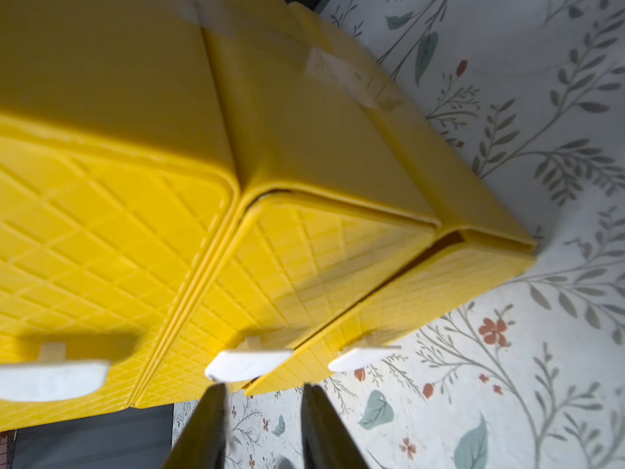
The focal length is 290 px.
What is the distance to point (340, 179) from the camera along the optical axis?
76mm

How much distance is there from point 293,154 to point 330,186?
0.011m

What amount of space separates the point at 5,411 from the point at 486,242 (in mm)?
214

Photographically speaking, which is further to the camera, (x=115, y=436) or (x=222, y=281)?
(x=115, y=436)

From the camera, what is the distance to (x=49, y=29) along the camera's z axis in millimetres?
52

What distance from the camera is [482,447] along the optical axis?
16.5 cm

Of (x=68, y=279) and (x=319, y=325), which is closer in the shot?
(x=68, y=279)

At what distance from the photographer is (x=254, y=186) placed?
60 millimetres

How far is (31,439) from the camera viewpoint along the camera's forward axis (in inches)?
18.55

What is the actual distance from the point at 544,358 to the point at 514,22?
0.526 feet

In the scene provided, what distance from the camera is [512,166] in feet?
0.556

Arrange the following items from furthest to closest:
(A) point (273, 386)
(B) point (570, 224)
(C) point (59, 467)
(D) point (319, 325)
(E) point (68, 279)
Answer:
(C) point (59, 467) > (A) point (273, 386) > (B) point (570, 224) > (D) point (319, 325) > (E) point (68, 279)

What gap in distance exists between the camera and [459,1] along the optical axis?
201 millimetres

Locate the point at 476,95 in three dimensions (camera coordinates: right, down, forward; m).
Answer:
(0.093, -0.075, 0.187)

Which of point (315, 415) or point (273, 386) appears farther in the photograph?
point (273, 386)

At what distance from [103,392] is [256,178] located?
0.449 ft

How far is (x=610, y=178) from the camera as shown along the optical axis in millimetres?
143

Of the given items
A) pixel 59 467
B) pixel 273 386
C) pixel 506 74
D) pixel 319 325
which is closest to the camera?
pixel 319 325

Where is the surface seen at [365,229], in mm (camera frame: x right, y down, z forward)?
(13, -1, 81)

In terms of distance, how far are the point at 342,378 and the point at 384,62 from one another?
0.237 metres

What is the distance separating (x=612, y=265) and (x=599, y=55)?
8.5 cm

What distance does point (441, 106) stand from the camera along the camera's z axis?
203 mm

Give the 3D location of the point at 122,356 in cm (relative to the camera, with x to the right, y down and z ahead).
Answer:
(-7.2, 4.3, 10.1)
